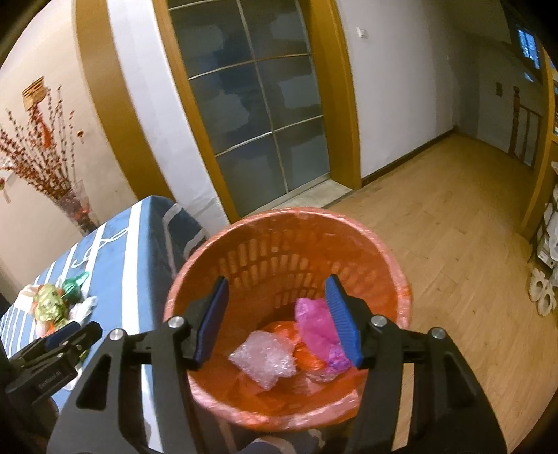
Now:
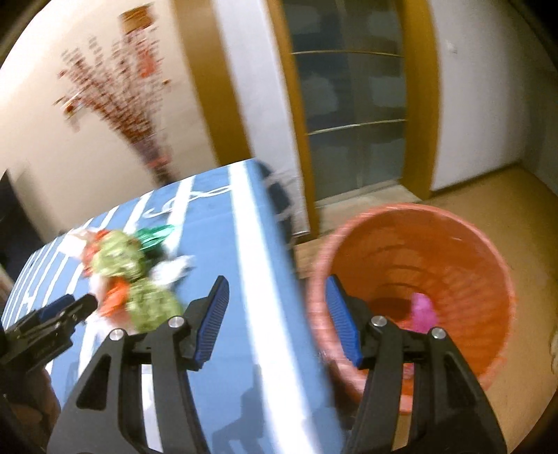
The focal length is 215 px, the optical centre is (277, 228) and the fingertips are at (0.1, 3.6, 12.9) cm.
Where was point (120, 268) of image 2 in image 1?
[49, 314]
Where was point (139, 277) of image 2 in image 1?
[59, 319]
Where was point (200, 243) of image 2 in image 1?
[101, 285]
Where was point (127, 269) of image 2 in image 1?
[52, 314]
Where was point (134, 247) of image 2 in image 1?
[56, 296]
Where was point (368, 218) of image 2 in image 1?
[220, 238]
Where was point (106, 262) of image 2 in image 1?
[42, 311]
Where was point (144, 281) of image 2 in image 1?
[62, 321]
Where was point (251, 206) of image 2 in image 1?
[136, 246]
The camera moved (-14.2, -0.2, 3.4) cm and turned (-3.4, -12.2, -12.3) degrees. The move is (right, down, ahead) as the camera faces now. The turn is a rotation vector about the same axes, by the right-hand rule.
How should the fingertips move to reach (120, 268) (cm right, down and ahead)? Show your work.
Same point in image 1: (49, 314)
Lens distortion: too large to triangulate
Estimated depth ≈ 21.4 cm
Right of the camera ≈ -19.8 cm
Down from the camera ≈ 5.1 cm
Offset = (right, down, depth) - fingertips = (-19.8, 5.1, 21.4) - (0.1, 3.6, 12.9) = (-19.9, 1.5, 8.5) cm
Would the fingertips close on that exact spot? no
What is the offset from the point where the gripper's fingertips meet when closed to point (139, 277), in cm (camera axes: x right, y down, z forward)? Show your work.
Same point in image 1: (59, 319)
Lens distortion: too large to triangulate
Estimated depth ≈ 21.0 cm
Right of the camera ≈ -16.2 cm
Down from the camera ≈ 5.9 cm
Offset = (right, down, depth) - fingertips = (-16.2, 5.9, 21.0) - (0.1, 3.6, 12.9) = (-16.3, 2.3, 8.1) cm
Would the fingertips close on that exact spot? no
